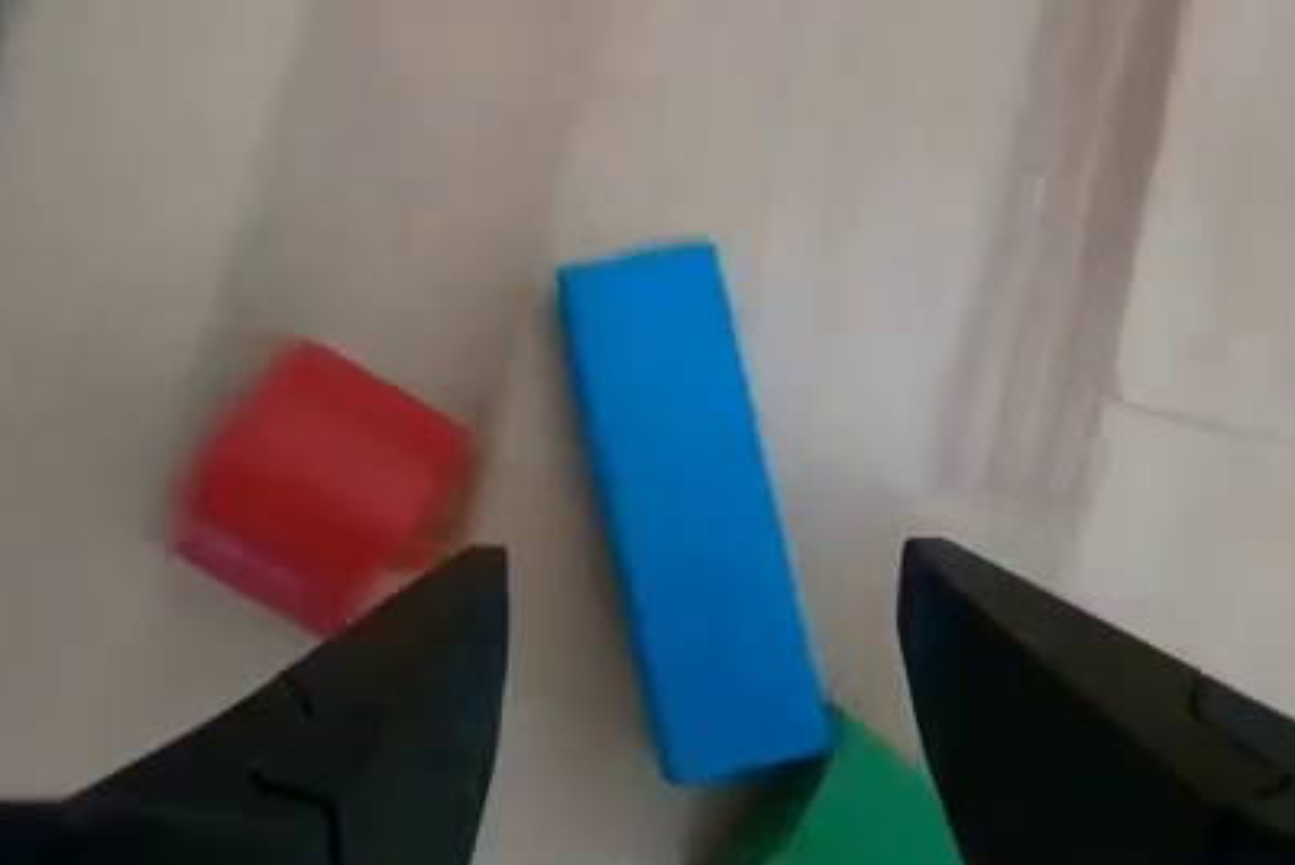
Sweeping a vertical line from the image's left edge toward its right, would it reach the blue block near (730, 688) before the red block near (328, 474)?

no

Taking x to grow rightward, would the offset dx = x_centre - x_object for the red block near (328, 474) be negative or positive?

positive

